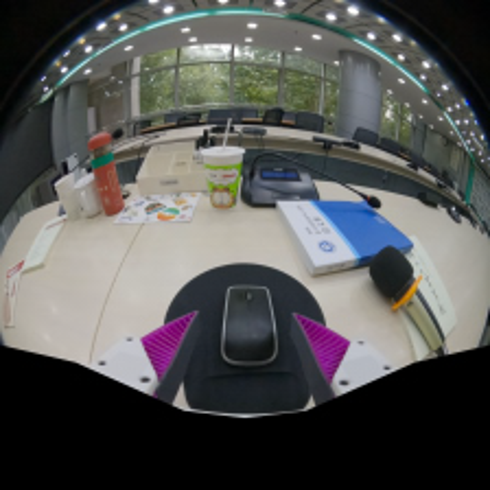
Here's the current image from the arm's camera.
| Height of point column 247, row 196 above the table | 19 mm |
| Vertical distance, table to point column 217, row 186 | 65 mm |
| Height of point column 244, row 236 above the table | 0 mm |
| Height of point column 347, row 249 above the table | 28 mm |
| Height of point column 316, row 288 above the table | 0 mm |
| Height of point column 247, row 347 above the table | 24 mm |
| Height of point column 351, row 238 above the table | 28 mm |
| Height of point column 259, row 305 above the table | 25 mm |
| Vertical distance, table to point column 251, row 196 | 22 mm |
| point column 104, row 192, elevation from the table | 72 mm |
